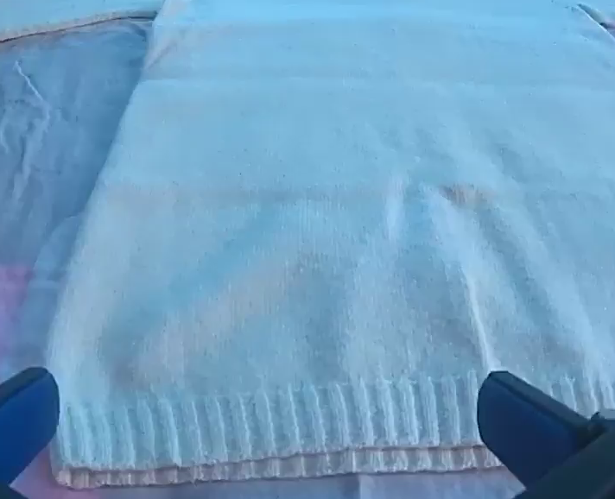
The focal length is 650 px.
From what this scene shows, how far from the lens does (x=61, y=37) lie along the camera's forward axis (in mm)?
465

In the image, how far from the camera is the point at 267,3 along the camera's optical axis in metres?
0.491

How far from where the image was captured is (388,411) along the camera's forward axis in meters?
0.234

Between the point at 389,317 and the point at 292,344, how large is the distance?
1.66 inches

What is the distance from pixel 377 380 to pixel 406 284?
52mm

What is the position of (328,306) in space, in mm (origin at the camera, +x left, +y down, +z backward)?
(-9, 24, -271)

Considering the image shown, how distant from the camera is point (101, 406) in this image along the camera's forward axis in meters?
0.231

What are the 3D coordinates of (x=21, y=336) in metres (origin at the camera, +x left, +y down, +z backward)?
(0.125, 0.039, -0.261)

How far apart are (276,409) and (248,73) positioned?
24.7 cm

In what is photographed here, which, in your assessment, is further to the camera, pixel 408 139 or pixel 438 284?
pixel 408 139

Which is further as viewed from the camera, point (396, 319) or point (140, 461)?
point (396, 319)

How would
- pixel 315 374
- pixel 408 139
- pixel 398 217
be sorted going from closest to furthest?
pixel 315 374 < pixel 398 217 < pixel 408 139

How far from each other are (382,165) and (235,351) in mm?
140

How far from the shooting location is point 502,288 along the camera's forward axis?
27.8cm

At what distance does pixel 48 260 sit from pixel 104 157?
0.082 metres

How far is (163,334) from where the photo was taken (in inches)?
10.16

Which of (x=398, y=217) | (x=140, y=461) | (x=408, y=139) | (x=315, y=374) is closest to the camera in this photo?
(x=140, y=461)

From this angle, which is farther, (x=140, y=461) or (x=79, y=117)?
(x=79, y=117)

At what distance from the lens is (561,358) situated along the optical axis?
0.252 metres

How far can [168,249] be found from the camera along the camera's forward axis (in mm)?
296

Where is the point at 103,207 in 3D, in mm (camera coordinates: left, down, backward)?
(102, -21, -310)

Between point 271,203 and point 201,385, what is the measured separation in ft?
0.359

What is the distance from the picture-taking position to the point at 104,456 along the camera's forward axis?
213 millimetres
